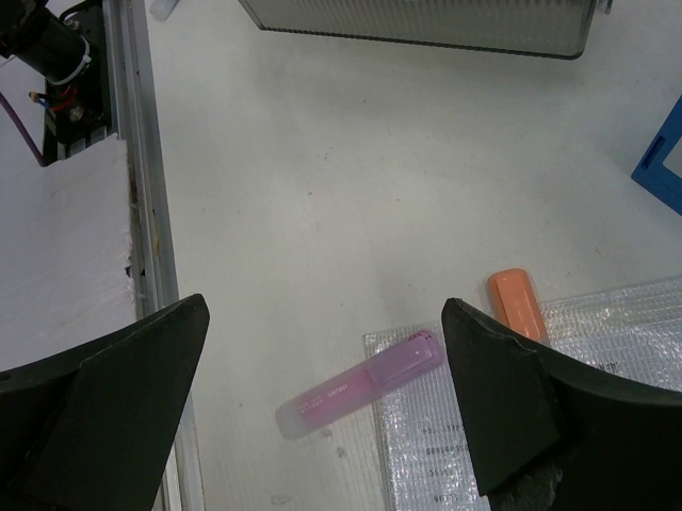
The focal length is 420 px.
Ranking the objects by how close they appear to the image's bottom edge, closest first, does the pink highlighter @ (362, 385) rank above the orange highlighter @ (516, 301)? -> yes
After rotating the photo 90 degrees clockwise, is the orange highlighter @ (516, 301) lower or higher than the pink highlighter @ (362, 385)? -> lower
If the robot kept only the right half of the image, would the orange highlighter @ (516, 301) still be visible? -> yes
If this photo were rotated 180 degrees, which would then sit nearer the bottom edge, the orange highlighter @ (516, 301) or the pink highlighter @ (362, 385)? -> the orange highlighter
